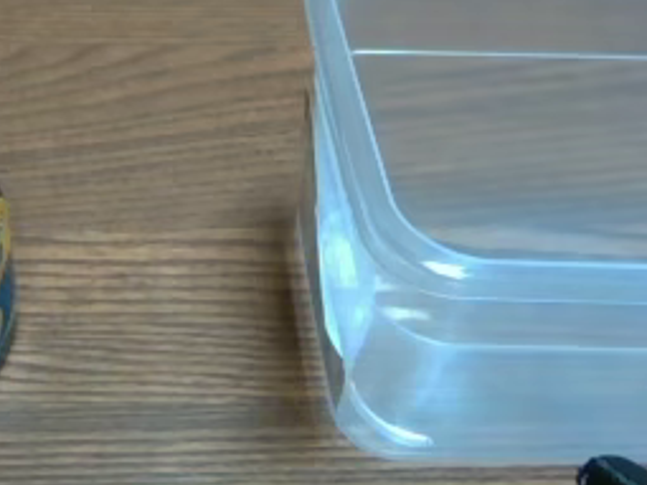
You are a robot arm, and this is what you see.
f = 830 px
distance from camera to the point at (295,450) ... 25cm
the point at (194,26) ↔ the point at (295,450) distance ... 23cm
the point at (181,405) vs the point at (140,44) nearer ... the point at (181,405)
